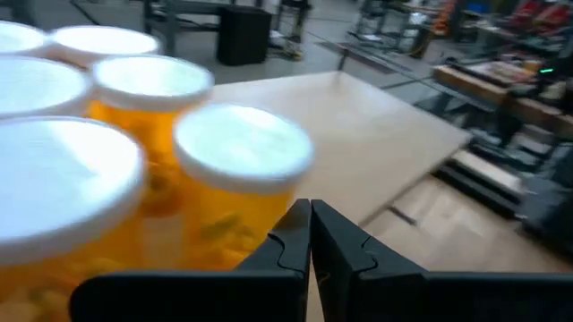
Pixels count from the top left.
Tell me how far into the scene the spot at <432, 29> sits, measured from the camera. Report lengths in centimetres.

474.5

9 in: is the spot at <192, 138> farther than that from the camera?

No.

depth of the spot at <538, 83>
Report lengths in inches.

51.8

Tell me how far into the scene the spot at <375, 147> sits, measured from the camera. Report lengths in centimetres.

25.8

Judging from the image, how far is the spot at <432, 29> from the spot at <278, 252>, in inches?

224.9

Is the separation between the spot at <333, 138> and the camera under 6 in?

No.

